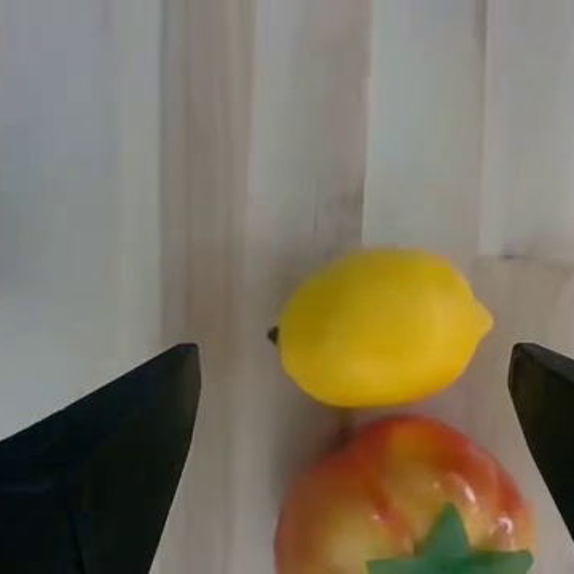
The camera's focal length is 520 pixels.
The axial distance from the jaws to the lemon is 4 cm.
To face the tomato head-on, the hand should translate 1 cm right and 5 cm down.
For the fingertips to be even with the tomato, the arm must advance 2 cm.
